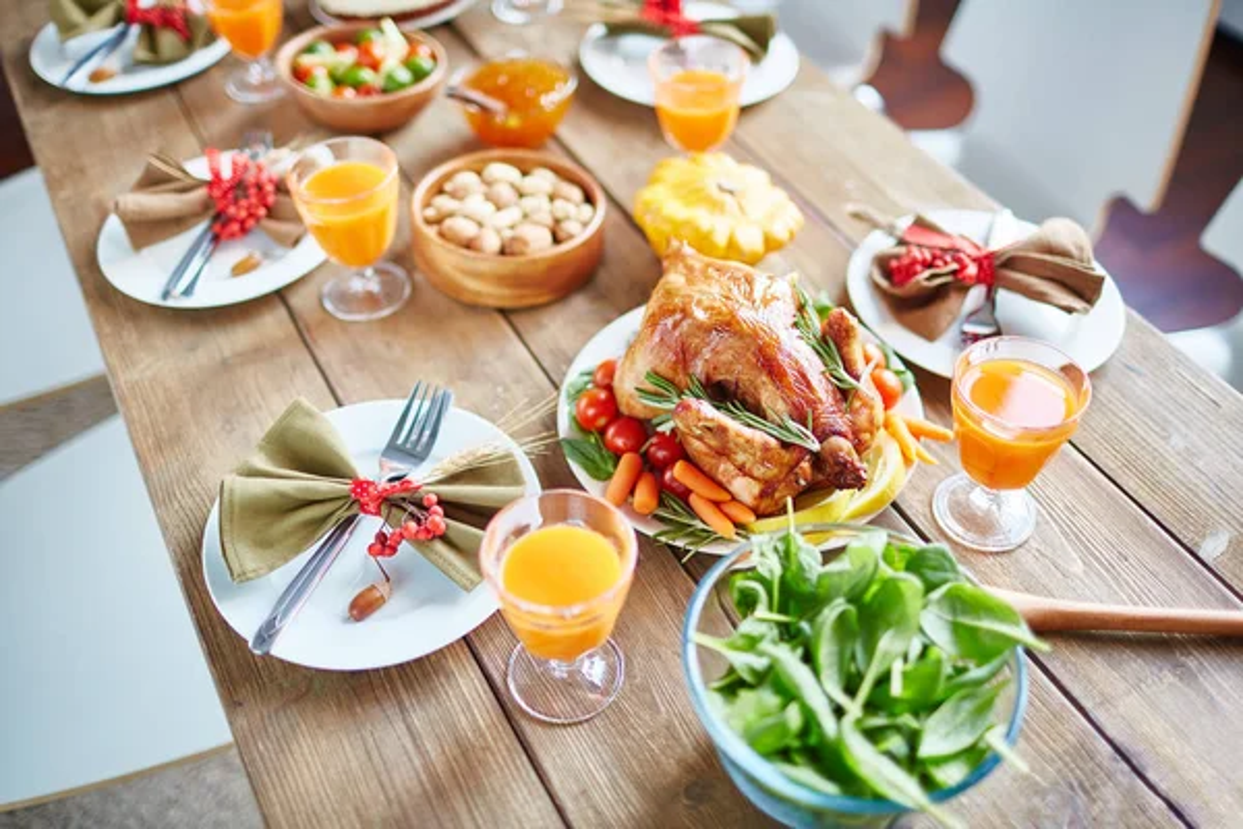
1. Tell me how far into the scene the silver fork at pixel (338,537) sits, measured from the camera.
101.8 cm
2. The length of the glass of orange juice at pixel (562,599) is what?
12.9 cm
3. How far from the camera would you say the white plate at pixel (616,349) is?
115.2 cm
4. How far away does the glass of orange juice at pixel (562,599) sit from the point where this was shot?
91.5 cm
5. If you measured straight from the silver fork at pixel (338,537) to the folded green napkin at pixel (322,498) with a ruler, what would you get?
2.6 cm
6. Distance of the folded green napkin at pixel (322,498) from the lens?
102.1 cm
